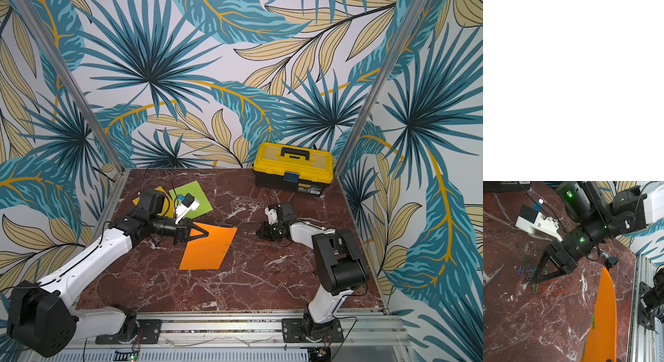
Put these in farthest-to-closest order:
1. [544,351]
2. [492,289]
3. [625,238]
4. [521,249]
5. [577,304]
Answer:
[625,238] > [521,249] > [577,304] > [492,289] > [544,351]

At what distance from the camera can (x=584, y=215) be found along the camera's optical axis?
11.56 inches

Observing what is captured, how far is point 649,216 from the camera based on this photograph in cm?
26.4

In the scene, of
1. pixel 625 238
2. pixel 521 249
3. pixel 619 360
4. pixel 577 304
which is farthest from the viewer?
pixel 625 238

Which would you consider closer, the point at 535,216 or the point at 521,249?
the point at 535,216

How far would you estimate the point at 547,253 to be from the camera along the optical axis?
328 mm

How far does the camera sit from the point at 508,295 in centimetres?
34.7

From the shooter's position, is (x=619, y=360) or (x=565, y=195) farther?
(x=565, y=195)

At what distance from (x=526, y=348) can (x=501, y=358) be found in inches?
1.55

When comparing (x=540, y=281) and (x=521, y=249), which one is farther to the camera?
(x=521, y=249)

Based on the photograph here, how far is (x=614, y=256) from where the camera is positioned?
1.972ft

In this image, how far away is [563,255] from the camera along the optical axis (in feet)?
1.01

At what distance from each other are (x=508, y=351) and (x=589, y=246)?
9.45 inches

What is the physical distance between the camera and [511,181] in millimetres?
527

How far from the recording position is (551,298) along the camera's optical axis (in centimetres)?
37.6

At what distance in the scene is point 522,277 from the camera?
0.38 meters

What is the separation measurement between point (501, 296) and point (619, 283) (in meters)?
0.35

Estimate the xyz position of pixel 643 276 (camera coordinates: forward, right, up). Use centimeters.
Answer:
(60.0, 32.3, -2.1)

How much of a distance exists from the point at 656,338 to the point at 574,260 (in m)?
0.37

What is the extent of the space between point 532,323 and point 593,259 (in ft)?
0.96

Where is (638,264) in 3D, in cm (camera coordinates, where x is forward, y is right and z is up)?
(64.2, 31.6, 3.1)

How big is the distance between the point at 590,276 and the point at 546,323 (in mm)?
201

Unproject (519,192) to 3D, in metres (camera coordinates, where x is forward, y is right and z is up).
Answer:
(0.581, -0.172, 0.253)
